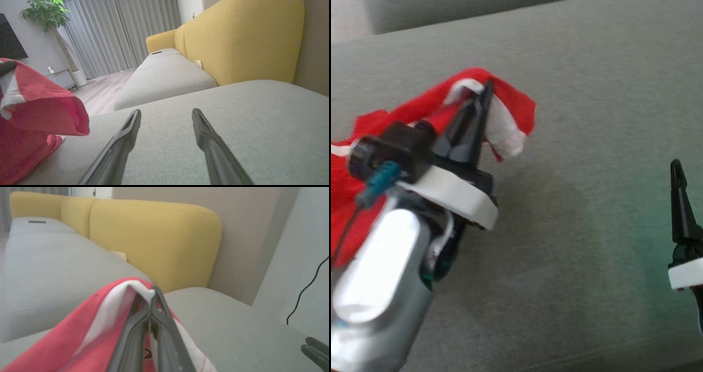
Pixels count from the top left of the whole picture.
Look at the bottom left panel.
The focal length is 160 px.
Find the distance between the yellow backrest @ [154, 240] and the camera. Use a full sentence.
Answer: Relative to the camera, the yellow backrest @ [154, 240] sits at a depth of 767 mm.
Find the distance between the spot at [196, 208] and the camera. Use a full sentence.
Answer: Relative to the camera, the spot at [196, 208] sits at a depth of 706 mm.
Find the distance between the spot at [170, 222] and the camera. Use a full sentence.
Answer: Relative to the camera, the spot at [170, 222] sits at a depth of 694 mm.
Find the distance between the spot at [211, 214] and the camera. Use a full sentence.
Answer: Relative to the camera, the spot at [211, 214] sits at a depth of 745 mm.
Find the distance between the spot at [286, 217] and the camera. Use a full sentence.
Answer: Relative to the camera, the spot at [286, 217] sits at a depth of 825 mm.
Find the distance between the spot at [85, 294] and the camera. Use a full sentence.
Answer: Relative to the camera, the spot at [85, 294] sits at a depth of 521 mm.
